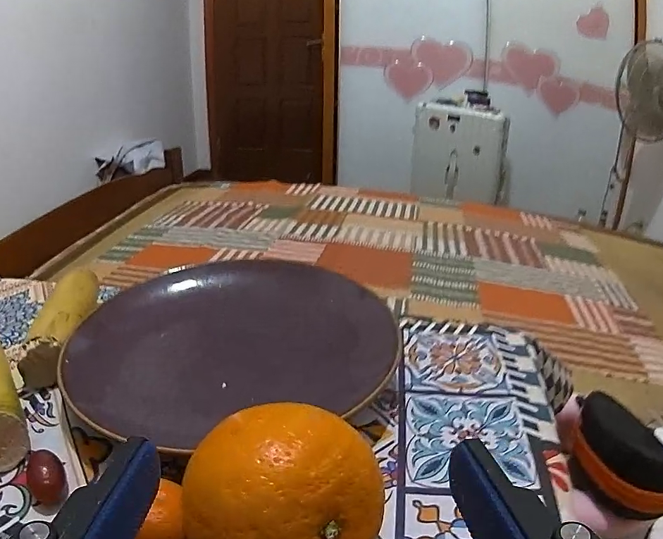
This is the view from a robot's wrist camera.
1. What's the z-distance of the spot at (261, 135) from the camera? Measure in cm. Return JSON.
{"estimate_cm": 272.6}
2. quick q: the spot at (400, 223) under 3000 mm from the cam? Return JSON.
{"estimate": true}
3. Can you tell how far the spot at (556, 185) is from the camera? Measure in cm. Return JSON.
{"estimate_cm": 192.7}
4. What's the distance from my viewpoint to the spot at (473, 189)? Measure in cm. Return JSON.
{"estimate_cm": 167.5}
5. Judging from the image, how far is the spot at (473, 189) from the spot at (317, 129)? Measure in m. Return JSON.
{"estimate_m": 1.287}
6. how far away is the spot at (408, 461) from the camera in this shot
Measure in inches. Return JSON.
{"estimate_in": 7.3}
